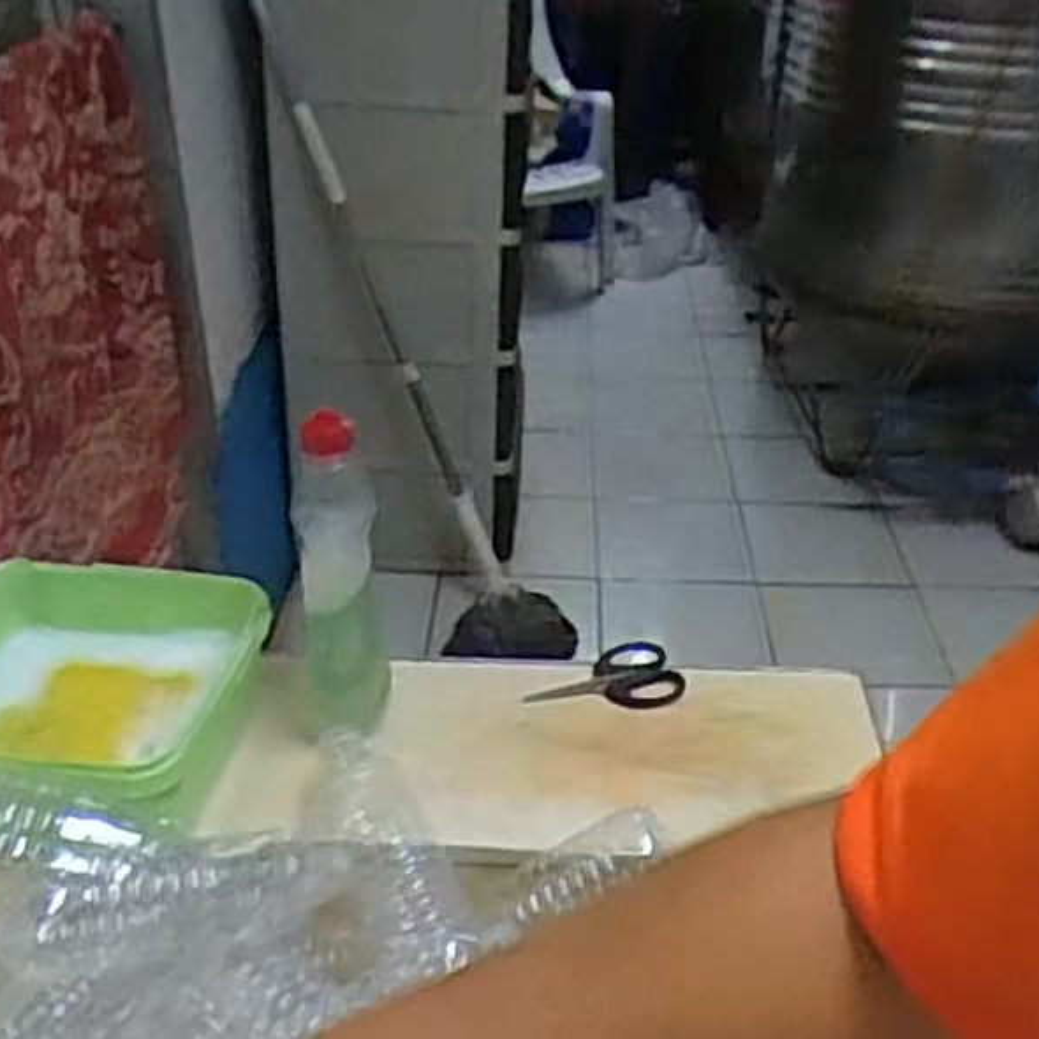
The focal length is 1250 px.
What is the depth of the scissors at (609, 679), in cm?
86.1
